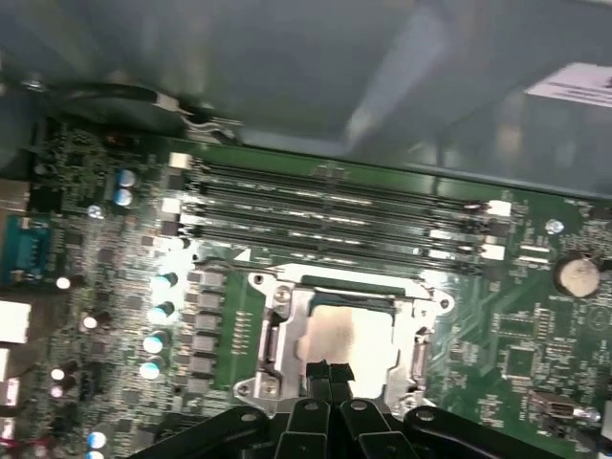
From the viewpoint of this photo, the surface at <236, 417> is 10.6cm away.
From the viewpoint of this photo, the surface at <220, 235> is 18.7cm away.
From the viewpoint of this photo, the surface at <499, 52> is 7.4cm away.
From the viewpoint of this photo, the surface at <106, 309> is 18.5cm away.
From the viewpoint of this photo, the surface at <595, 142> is 11.6cm away.
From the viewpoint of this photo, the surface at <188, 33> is 9.2cm away.
